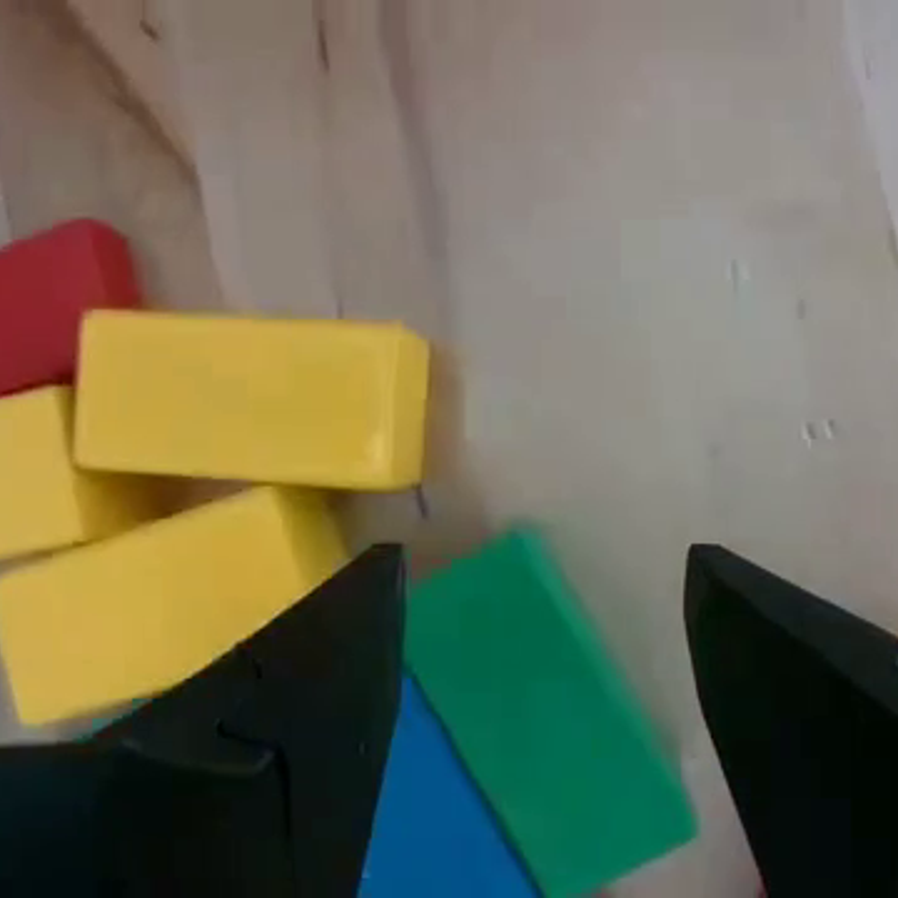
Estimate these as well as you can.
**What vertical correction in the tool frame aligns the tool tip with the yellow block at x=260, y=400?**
up 1.4 cm

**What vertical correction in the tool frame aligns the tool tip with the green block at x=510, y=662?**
down 2.9 cm

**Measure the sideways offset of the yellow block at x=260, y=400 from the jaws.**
left 5.1 cm

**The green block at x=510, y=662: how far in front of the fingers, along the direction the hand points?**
about 2.5 cm

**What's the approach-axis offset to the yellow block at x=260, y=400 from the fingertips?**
about 4.2 cm

